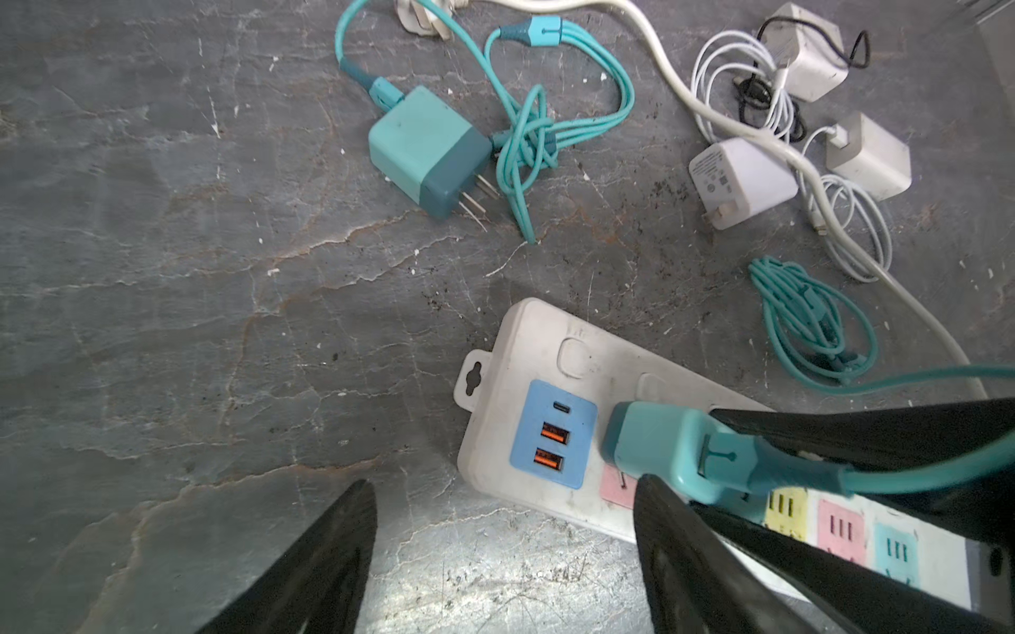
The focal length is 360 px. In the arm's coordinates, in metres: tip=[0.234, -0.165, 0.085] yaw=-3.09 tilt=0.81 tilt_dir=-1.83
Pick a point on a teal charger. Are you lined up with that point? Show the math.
Teal charger: at (424, 149)
Where the gripper would land if lowered vertically: (467, 477)
Error right in the picture ≈ -0.024 m
Error up in the picture ≈ 0.131 m
Picture right, in the arm's axes = (cos(yaw), sin(yaw)) = (cos(-3.09), sin(-3.09)) = (-0.999, -0.052)
Picture up, in the arm's axes = (-sin(yaw), cos(yaw)) = (0.052, -0.999)
Move = error right · picture right + error up · picture up = -0.024 · (-0.999, -0.052) + 0.131 · (0.052, -0.999) = (0.031, -0.130) m
Goal = tip + move = (0.234, -0.165) + (0.031, -0.130) = (0.265, -0.295) m
Length of the move = √(0.031² + (-0.130)²) = 0.134 m
Lined up (within 0.02 m)? 0.134 ≥ 0.02, so no
